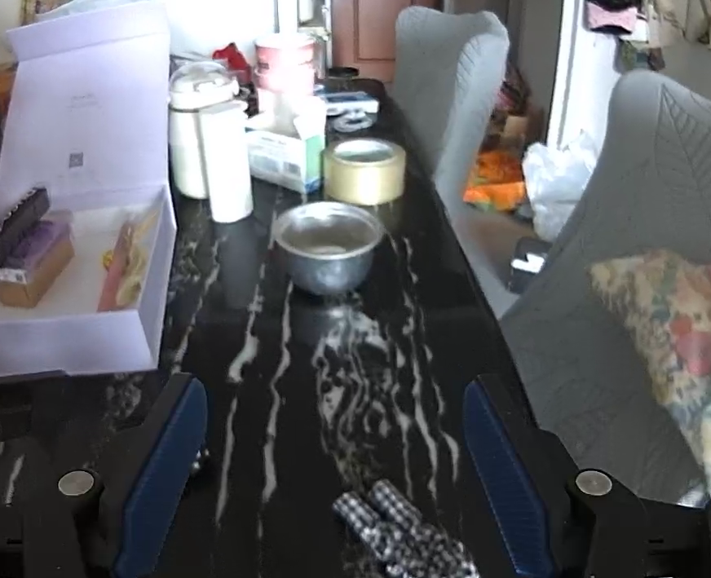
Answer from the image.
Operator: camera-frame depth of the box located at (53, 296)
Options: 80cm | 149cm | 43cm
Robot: 43cm
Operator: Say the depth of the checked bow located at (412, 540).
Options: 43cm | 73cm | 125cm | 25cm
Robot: 25cm
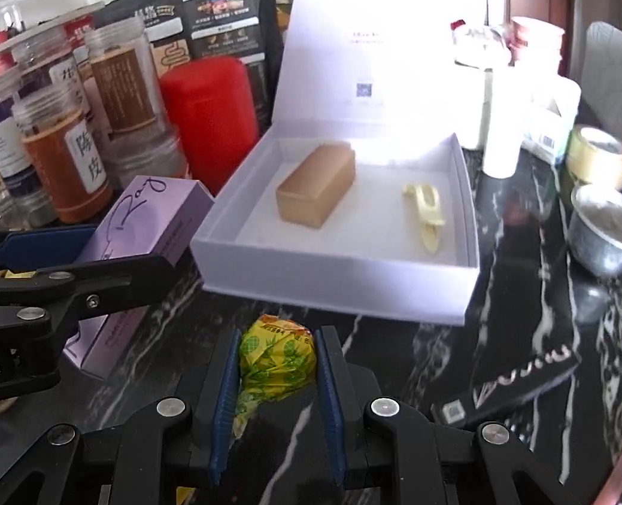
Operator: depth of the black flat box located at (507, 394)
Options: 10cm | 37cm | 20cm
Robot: 20cm
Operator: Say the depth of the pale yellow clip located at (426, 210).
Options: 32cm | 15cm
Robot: 32cm
